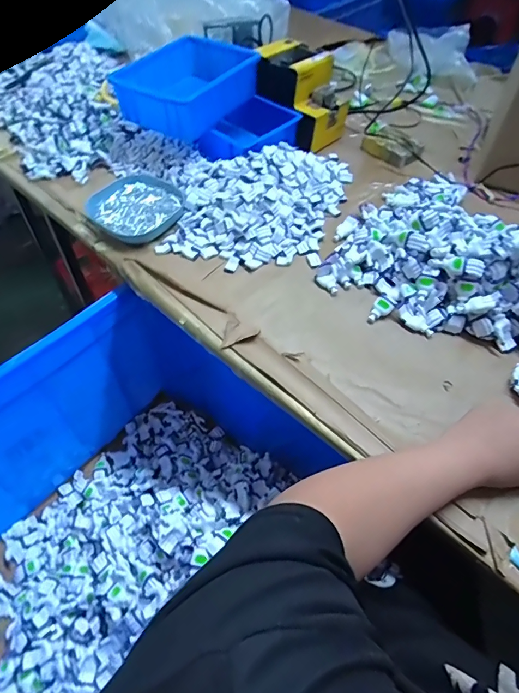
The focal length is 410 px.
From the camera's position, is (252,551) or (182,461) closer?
(252,551)

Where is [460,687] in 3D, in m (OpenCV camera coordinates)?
(0.121, 0.206, 0.249)

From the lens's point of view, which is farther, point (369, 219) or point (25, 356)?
point (369, 219)

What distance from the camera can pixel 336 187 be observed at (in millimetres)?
756

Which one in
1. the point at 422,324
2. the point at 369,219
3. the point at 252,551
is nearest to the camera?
the point at 252,551

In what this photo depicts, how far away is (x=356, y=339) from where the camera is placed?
0.558 metres

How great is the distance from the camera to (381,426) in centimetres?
47.7

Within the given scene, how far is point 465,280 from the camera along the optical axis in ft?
1.807

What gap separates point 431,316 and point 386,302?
6.6 cm

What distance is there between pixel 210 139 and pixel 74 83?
40.4cm

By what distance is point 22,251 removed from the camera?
1.685 m

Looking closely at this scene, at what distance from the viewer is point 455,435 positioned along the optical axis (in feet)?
1.427

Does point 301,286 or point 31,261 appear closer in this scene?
point 301,286

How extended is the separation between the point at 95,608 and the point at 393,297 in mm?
661

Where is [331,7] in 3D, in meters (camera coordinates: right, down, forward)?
(0.298, -1.406, 1.711)

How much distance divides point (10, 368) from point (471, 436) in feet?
1.960

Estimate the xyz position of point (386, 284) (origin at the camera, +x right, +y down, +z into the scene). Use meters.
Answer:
(0.189, -0.093, 0.612)

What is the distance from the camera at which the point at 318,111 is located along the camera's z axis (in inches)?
31.99

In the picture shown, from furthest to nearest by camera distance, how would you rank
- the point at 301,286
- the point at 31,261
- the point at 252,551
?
the point at 31,261 > the point at 301,286 > the point at 252,551

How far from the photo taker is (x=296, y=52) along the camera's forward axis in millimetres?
846

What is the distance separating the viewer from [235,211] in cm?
66.5

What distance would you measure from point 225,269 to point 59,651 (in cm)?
63.4

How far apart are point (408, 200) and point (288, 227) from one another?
224mm
